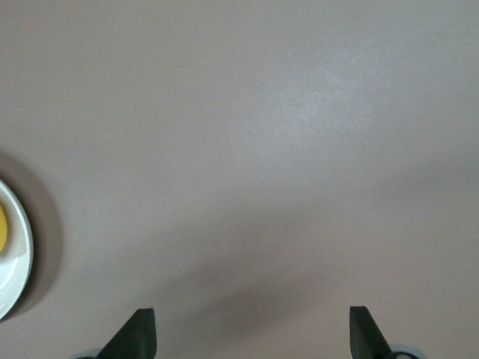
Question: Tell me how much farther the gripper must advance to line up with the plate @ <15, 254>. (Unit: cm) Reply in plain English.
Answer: Looking down the gripper's axis, the fingertips are behind the plate @ <15, 254> by 17.9 centimetres.

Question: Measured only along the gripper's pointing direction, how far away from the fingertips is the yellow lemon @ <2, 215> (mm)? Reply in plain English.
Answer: Projected onto the approach axis, the distance from the fingertips to the yellow lemon @ <2, 215> comes to 180 millimetres.

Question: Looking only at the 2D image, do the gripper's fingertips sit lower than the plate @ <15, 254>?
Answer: Yes.

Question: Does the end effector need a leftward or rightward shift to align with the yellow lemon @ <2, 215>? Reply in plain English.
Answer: In the photo, the yellow lemon @ <2, 215> is found to the left of the gripper.

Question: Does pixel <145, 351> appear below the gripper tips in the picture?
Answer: Yes.

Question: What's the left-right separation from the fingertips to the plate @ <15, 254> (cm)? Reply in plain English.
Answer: The left/right displacement of the plate @ <15, 254> relative to the tool tip is 25.9 centimetres to the left.

